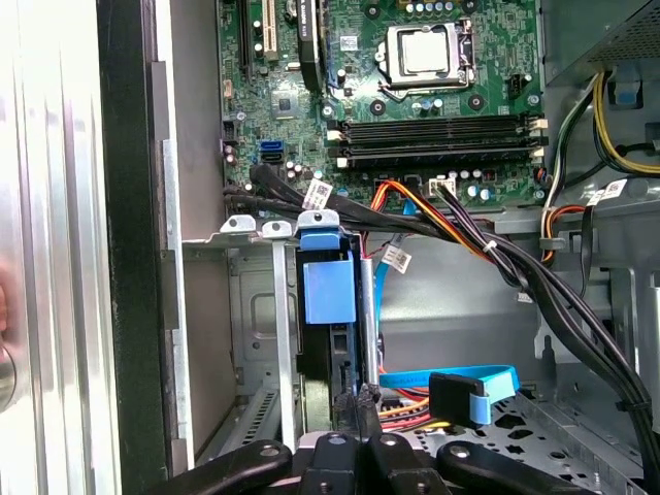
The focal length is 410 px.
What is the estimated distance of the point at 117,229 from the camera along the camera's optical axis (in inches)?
6.18

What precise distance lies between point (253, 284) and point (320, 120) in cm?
13.9

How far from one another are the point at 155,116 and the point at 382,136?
182 mm

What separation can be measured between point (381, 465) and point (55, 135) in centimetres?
36.9

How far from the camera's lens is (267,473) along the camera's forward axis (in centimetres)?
9.9

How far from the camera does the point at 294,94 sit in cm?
31.3

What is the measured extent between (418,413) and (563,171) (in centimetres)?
22.9

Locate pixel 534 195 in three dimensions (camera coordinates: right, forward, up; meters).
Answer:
(0.156, 0.308, 0.043)

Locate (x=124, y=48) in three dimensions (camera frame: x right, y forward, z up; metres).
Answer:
(-0.080, 0.157, 0.079)

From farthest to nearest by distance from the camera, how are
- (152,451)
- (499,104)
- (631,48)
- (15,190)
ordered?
(15,190)
(499,104)
(631,48)
(152,451)

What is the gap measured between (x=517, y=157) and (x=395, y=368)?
186mm

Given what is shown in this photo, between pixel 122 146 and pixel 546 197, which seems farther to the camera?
pixel 546 197

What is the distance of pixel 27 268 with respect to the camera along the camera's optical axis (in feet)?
1.106

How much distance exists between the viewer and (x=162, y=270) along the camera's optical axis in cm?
16.1

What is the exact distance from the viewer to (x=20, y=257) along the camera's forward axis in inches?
13.28

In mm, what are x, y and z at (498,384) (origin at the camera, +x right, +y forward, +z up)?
(57, 136, -44)

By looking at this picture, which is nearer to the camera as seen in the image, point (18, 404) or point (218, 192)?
point (218, 192)

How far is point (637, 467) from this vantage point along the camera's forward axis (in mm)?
209

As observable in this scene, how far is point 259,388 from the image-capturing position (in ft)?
1.068

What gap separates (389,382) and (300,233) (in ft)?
0.328

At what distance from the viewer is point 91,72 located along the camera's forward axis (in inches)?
13.20

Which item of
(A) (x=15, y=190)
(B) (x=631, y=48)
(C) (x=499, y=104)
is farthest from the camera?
(A) (x=15, y=190)

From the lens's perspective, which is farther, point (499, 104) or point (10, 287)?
point (10, 287)
